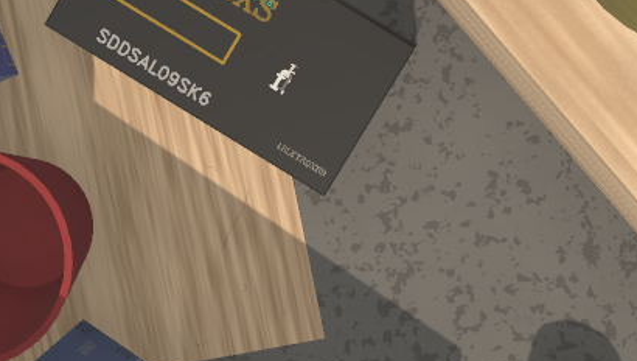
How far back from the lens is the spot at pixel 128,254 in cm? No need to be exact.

67 cm

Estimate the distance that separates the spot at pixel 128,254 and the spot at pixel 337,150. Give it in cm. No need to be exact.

13 cm

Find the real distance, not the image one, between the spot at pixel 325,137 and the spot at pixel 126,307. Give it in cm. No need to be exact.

14 cm

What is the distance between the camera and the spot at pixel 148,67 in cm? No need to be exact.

59 cm

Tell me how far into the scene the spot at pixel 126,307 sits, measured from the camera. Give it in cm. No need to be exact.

67 cm

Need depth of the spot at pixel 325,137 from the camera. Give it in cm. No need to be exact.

59 cm

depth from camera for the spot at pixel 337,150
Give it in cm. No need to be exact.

59 cm

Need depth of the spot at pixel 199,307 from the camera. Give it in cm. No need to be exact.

67 cm

